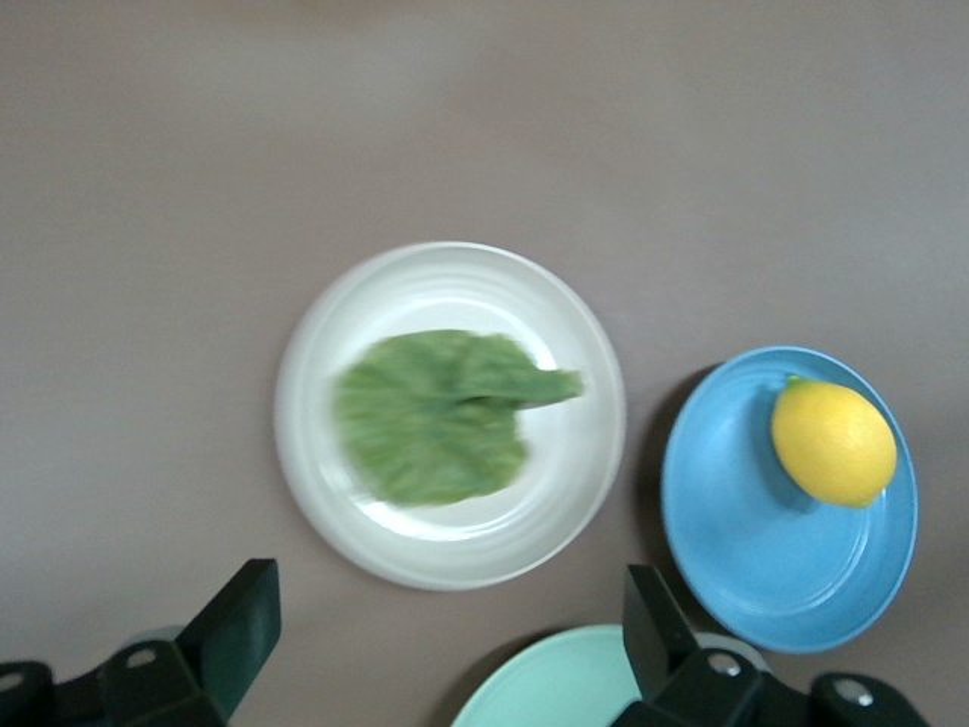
Query: If every pixel's x were replaced by width minus x, which side would the blue plate seen at (795, 571) land on, right or left?
Result: left
Query: If the camera turned away from the blue plate seen at (795, 571) by mistake, from which edge of the view would the blue plate seen at (795, 571) leave, right or left?
Result: right
Query: To drag a cursor across this photo from the lemon seen at (836, 447) to the green lettuce leaf seen at (426, 408), which way would you move the mouse, left or right?
Result: left
Query: Which side of the lemon seen at (836, 447) would you tap to send it away from the middle of the picture, left or right?
Result: left
